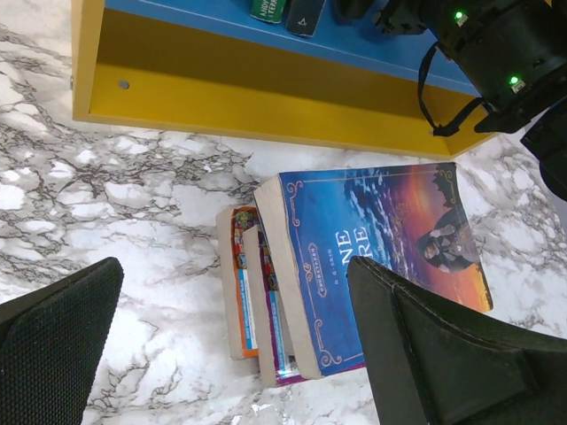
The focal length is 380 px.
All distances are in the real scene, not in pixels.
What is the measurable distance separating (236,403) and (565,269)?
0.605 meters

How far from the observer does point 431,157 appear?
22.29 inches

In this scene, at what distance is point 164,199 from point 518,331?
306mm

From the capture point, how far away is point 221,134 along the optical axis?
1.301 ft

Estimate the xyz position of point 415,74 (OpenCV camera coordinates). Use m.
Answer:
(0.121, -0.127, 0.363)

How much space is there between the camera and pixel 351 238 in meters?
0.304

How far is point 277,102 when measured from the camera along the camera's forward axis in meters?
0.440

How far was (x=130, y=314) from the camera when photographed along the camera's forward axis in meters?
0.295

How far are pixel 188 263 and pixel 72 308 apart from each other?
23.4 cm

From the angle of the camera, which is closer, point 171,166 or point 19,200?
point 19,200

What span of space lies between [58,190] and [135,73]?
0.445 feet

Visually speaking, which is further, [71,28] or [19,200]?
[71,28]

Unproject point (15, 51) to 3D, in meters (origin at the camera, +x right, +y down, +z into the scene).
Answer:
(-0.235, -0.141, 0.317)

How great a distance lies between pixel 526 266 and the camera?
0.602m

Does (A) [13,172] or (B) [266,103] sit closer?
(A) [13,172]

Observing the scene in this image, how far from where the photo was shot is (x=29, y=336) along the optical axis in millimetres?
82

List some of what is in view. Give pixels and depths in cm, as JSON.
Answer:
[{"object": "blue cover", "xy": [377, 239], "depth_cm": 31.8}]

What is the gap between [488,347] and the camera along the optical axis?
0.067 metres
